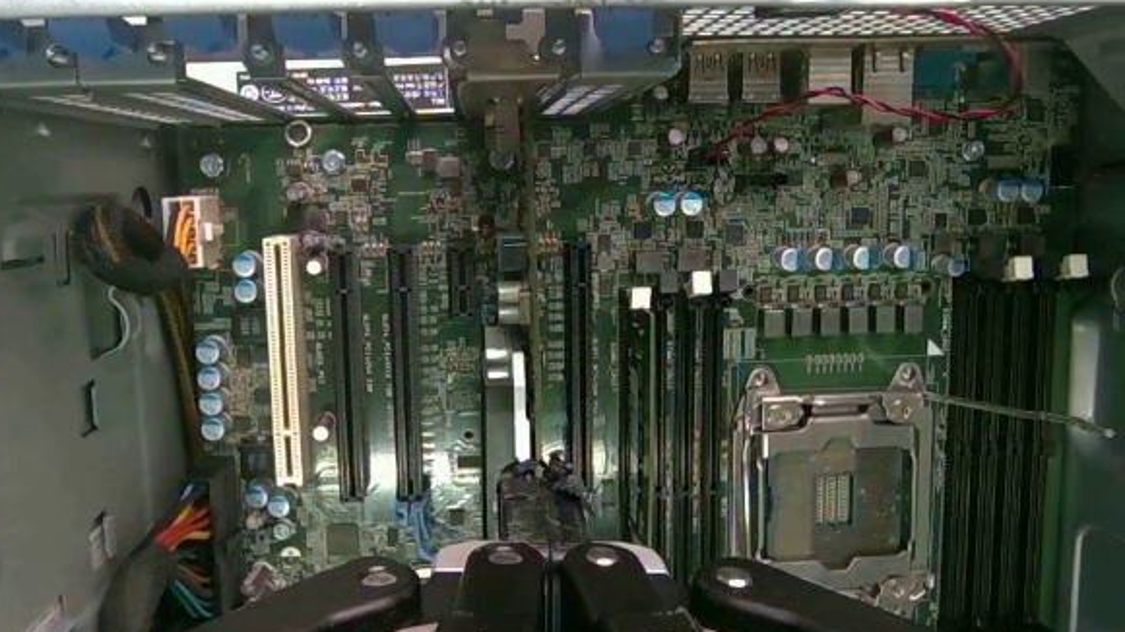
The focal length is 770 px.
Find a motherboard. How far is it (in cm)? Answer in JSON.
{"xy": [674, 316], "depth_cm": 27.2}
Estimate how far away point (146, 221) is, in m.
0.231
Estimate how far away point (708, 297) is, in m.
0.268
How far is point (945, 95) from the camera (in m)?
0.269
